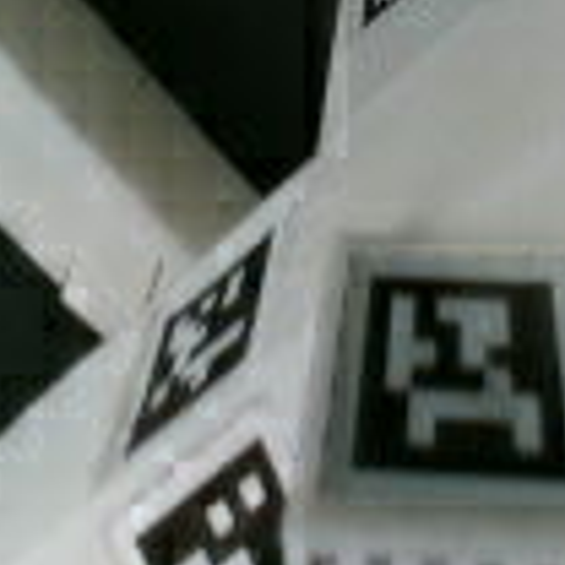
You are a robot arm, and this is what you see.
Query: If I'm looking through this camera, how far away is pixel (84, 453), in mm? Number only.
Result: 121
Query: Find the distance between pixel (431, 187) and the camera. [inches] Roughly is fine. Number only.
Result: 4
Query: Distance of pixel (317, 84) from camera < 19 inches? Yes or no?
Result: yes
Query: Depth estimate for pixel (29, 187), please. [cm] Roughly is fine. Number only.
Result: 18
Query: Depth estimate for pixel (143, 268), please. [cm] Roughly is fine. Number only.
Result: 19
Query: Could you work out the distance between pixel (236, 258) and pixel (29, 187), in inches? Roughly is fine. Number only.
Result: 3
